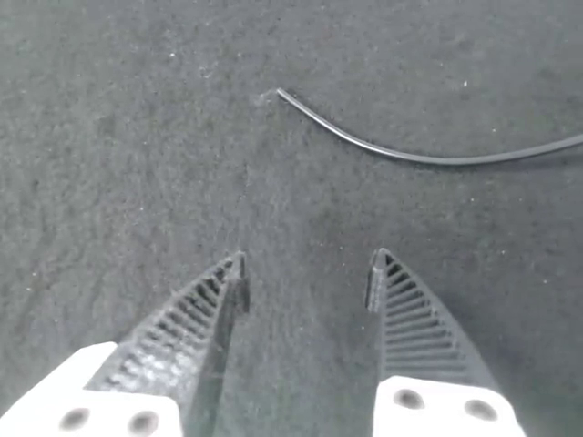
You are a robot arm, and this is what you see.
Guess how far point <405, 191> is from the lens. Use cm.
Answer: 15.7 centimeters
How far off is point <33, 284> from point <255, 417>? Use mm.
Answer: 109 millimeters
